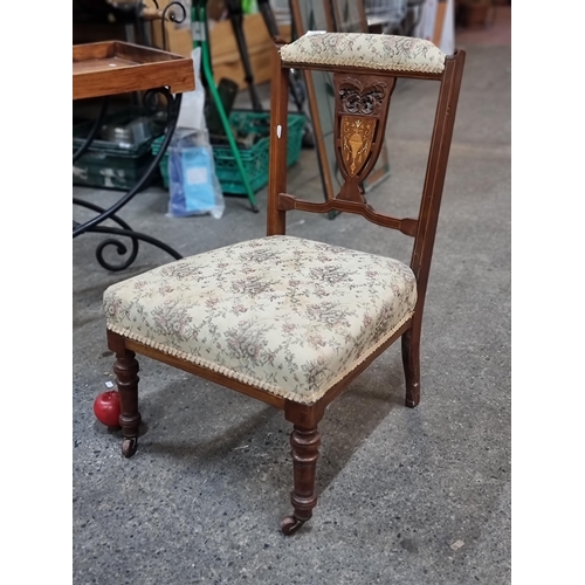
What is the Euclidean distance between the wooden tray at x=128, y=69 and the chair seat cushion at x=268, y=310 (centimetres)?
A straight line from the wooden tray at x=128, y=69 to the chair seat cushion at x=268, y=310 would be 80 cm long.
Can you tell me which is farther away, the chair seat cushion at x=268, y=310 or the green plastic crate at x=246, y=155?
Measured from the camera, the farther of the chair seat cushion at x=268, y=310 and the green plastic crate at x=246, y=155 is the green plastic crate.
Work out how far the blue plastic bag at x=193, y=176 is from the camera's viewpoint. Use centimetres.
The blue plastic bag at x=193, y=176 lies at roughly 322 cm from the camera.
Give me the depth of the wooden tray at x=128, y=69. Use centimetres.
The z-distance from the camera to the wooden tray at x=128, y=69 is 228 cm.
